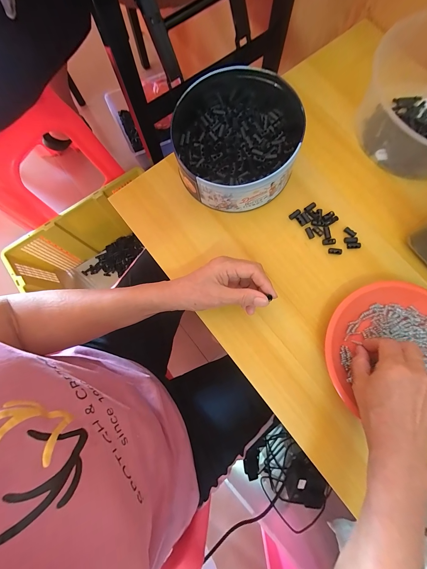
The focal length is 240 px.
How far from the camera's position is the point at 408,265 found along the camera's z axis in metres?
0.36

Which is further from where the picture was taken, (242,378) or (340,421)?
(242,378)

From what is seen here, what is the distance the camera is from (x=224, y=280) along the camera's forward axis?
30.3cm

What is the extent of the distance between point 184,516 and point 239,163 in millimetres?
527

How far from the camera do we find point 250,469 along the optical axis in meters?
0.55

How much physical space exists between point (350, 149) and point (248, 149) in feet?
0.57

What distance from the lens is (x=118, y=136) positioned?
47.68 inches

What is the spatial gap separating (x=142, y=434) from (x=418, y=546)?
0.28 meters

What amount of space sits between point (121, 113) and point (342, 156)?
0.92 metres

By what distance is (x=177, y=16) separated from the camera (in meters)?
0.39

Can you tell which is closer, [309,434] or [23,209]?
[309,434]

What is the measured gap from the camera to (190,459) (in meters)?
0.40

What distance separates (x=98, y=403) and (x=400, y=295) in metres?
0.41

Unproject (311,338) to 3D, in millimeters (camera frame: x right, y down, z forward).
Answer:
(142, 78, 349)

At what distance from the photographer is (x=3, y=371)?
0.630ft

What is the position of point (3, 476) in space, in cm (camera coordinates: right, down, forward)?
(-13.2, 12.0, 15.3)

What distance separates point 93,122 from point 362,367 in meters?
1.44

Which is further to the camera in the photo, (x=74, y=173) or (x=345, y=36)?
(x=74, y=173)

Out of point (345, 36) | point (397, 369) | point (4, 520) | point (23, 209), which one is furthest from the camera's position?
point (23, 209)

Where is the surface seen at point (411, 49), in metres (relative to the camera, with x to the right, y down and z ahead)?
(0.302, -0.358, 0.359)

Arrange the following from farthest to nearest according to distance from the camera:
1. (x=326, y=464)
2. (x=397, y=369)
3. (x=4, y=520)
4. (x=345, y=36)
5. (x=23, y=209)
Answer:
(x=23, y=209) > (x=345, y=36) > (x=326, y=464) > (x=397, y=369) > (x=4, y=520)

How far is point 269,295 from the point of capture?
1.004 ft

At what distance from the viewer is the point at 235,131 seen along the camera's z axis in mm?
373
